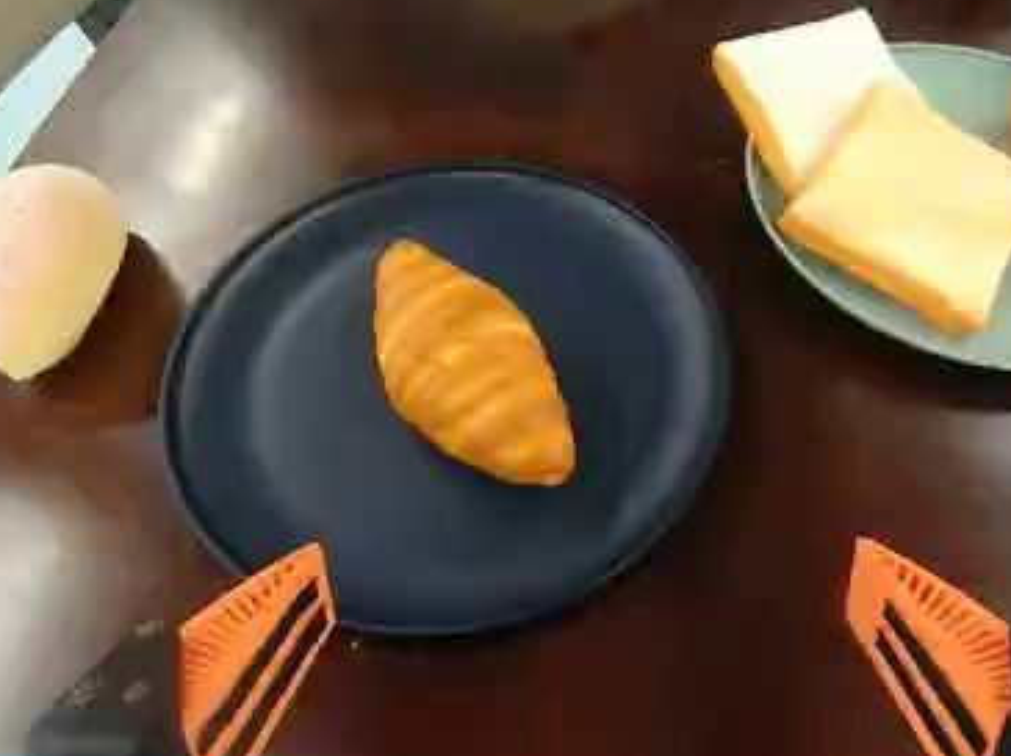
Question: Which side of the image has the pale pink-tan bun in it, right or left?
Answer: left

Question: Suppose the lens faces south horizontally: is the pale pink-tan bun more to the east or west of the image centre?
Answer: east

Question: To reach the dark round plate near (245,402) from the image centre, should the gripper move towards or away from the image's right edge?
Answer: away from

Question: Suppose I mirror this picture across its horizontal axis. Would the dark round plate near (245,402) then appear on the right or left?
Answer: left

